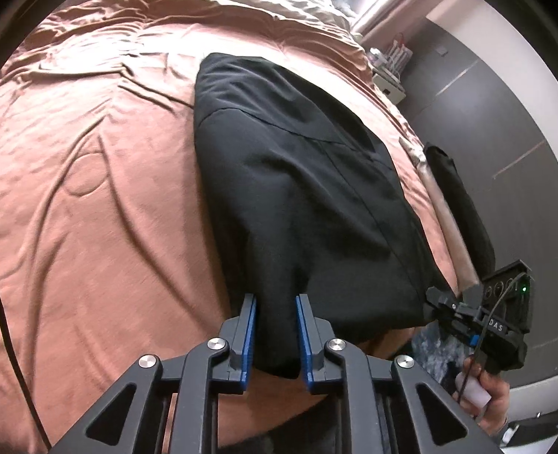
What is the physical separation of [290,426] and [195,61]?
21.17 inches

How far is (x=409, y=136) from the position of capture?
0.628m

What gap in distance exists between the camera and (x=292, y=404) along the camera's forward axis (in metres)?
0.159

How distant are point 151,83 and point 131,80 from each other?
0.038 m

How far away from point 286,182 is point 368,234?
7.7cm

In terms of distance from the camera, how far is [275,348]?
10.1 cm

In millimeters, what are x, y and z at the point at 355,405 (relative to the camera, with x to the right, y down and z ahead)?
(21, 48, 44)

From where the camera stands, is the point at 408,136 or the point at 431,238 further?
the point at 408,136

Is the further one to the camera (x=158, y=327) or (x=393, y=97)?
(x=393, y=97)

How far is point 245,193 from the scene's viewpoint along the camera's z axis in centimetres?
13.6

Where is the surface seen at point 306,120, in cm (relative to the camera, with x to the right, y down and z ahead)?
(2.9, -11.0, 21.3)

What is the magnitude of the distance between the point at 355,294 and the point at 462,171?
154.9 centimetres

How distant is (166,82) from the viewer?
0.873 feet

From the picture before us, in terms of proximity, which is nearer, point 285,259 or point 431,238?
point 285,259

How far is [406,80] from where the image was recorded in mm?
1272

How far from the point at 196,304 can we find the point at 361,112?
1.870 ft

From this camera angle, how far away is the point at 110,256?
0.488ft

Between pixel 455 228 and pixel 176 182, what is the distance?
56.6 cm

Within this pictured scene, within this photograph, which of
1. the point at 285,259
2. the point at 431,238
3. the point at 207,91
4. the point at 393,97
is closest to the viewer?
the point at 285,259

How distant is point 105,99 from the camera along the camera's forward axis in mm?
209

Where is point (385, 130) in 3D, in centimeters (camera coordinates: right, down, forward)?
(29.0, -26.7, 53.1)

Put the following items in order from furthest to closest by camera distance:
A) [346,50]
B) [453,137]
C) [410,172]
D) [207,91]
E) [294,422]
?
[453,137] > [346,50] > [410,172] > [207,91] > [294,422]

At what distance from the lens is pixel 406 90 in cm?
130.1
